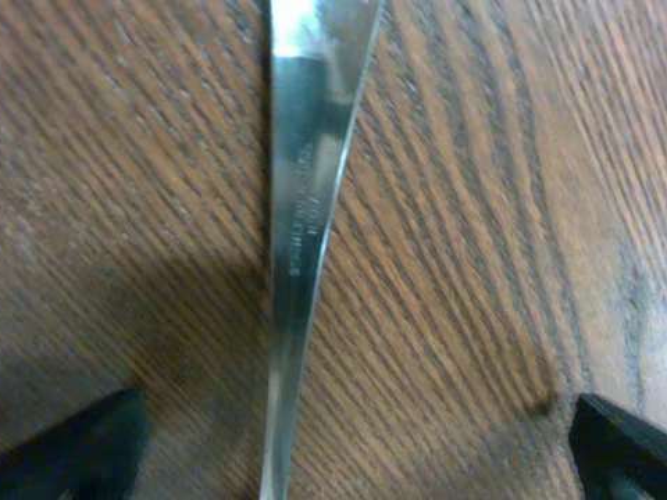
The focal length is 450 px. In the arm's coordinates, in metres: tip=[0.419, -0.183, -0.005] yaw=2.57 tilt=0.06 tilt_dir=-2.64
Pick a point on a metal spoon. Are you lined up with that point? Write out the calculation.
Metal spoon: at (324, 28)
Where the gripper would land: (351, 402)
Gap right in the image ~ -0.005 m
Gap up in the image ~ 0.074 m
Image right, in the arm's axes = (cos(yaw), sin(yaw)) = (cos(2.57), sin(2.57)) = (-0.841, 0.541)
Image up, in the arm's axes = (-sin(yaw), cos(yaw)) = (-0.541, -0.841)
Move = gap right * image right + gap up * image up = -0.005 * (-0.841, 0.541) + 0.074 * (-0.541, -0.841) = (-0.036, -0.065) m
Target = tip + move = (0.419, -0.183) + (-0.036, -0.065) = (0.383, -0.248) m
Length of the move = sqrt((-0.036)**2 + (-0.065)**2) = 0.074 m
Lined up (within 0.02 m)? 0.074 >= 0.02, so no
